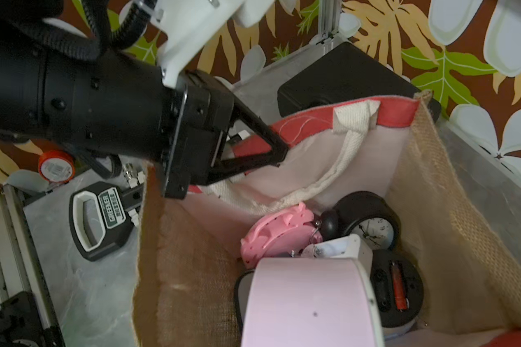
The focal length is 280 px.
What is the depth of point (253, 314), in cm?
7.7
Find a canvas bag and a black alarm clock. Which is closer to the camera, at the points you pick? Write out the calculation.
Canvas bag: at (400, 149), depth ≈ 27.4 cm
Black alarm clock: at (362, 215), depth ≈ 34.1 cm
Comparison: 27.4 < 34.1
Closer: canvas bag
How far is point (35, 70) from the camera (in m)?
0.13
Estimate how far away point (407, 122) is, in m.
0.24
